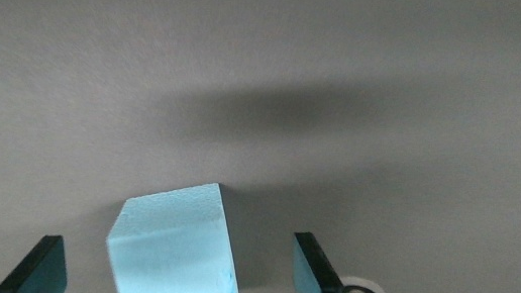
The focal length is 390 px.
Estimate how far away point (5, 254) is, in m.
0.253
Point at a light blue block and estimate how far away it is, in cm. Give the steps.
Location: (169, 248)
Endpoints: (115, 278), (231, 257)
Apparent span = √((231 - 115)² + (278 - 257)²) = 118 px
Real span ≈ 5.9 cm
Distance = focal length × real span / apparent span = 390 × 5.9 / 118 = 19.5 cm
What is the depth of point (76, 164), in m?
0.247
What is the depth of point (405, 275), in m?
0.254
